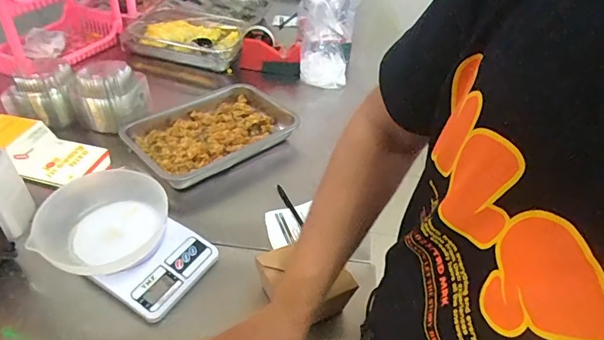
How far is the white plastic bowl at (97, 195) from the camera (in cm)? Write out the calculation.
Edges: (32, 222), (166, 222)
Actual size ≈ 19.3 cm
Size in pixels = 166 − 32 = 134 px
Focal length ≈ 440 px
Distance = focal length × actual size ÷ size in pixels = 440 × 19.3 ÷ 134 = 63.4 cm
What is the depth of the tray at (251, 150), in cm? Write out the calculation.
Edges: (144, 163), (279, 105)
Actual size ≈ 29.4 cm
Size in pixels = √((279 − 144)² + (163 − 105)²) = 147 px
Distance = focal length × actual size ÷ size in pixels = 440 × 29.4 ÷ 147 = 88.0 cm
